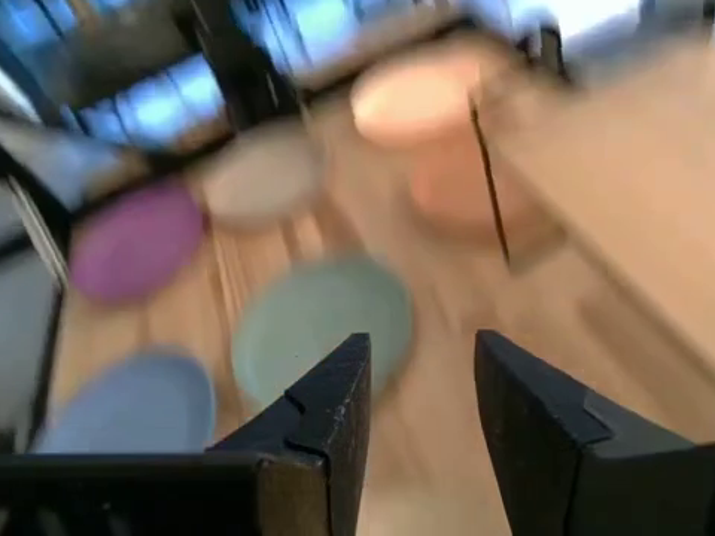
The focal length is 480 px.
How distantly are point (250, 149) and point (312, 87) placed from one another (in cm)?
15.3

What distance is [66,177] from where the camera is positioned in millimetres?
807

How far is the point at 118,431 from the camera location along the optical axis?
0.49 metres

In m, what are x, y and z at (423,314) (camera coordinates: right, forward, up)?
(0.065, 0.466, -0.045)

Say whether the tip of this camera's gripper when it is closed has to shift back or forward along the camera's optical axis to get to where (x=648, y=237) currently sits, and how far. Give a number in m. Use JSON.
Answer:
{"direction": "forward", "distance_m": 0.159}

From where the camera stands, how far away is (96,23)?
1.21 m

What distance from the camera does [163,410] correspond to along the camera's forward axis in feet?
1.61

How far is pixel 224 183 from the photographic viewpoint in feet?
2.36

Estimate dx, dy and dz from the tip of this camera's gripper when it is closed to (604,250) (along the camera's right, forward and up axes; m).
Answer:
(0.128, 0.165, 0.029)

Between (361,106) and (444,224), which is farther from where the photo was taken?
(361,106)

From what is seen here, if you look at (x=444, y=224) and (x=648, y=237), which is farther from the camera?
(x=444, y=224)

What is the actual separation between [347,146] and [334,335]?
31.1 centimetres

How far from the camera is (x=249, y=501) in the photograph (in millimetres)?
36

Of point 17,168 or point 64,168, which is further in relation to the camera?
point 64,168

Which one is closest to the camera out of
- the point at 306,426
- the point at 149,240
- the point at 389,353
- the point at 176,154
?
the point at 306,426

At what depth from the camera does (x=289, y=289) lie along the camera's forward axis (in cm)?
53.9

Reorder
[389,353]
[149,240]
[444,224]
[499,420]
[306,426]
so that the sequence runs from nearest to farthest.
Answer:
[306,426] → [499,420] → [389,353] → [444,224] → [149,240]

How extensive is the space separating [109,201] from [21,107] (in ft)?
0.56

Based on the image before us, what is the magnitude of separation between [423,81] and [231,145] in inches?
12.36

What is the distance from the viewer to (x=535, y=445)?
72 millimetres

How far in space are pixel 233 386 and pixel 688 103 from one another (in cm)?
45.4

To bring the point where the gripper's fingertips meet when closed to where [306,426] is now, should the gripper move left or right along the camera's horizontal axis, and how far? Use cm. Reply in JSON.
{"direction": "left", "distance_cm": 2.2}

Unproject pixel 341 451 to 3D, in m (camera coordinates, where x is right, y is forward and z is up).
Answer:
(-0.002, 0.065, -0.025)

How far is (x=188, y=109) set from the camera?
925 millimetres

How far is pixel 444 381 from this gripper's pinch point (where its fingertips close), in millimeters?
323

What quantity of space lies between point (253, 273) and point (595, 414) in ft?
1.77

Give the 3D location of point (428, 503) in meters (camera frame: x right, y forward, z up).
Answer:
(0.053, 0.359, -0.177)
